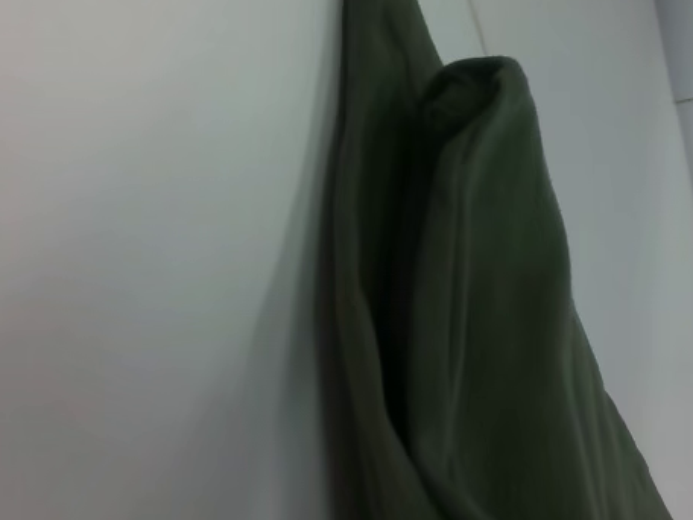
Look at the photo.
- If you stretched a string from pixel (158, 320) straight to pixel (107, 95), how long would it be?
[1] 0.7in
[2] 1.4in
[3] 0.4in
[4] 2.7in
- [2]
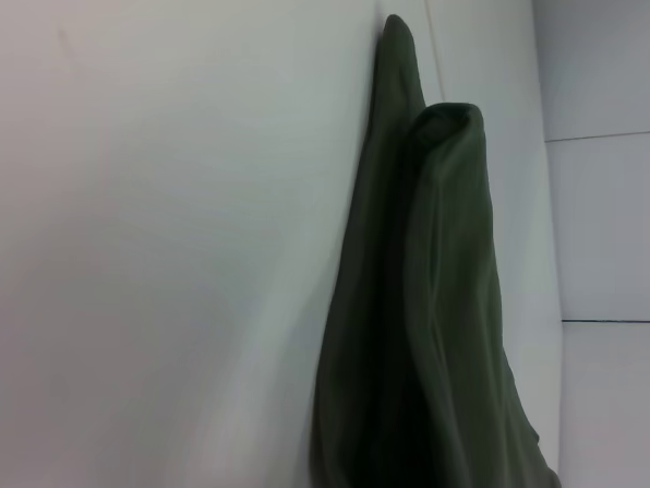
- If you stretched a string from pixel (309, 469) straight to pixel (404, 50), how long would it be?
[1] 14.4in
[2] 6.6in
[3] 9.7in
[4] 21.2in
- [2]
